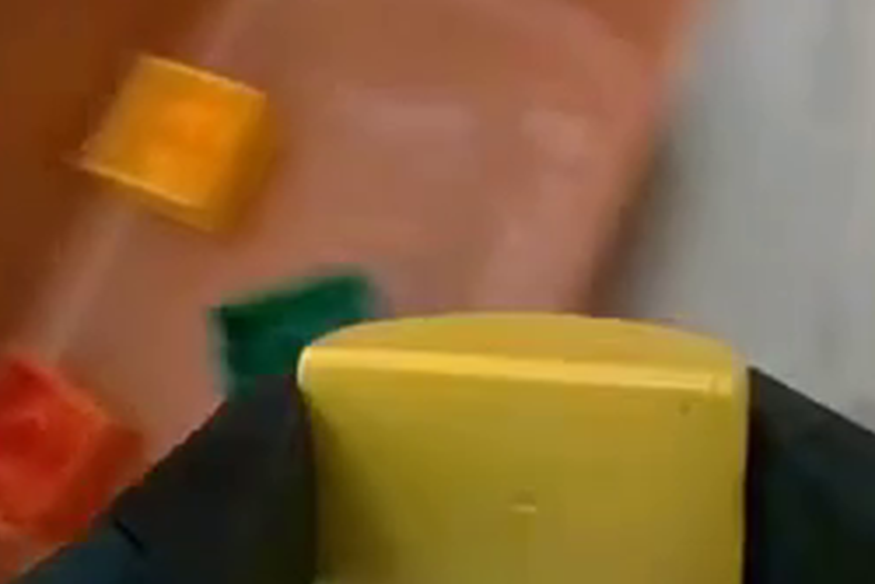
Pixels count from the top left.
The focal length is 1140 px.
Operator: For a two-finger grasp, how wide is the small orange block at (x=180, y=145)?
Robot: About 39mm
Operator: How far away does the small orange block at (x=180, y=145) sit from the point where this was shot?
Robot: About 262mm
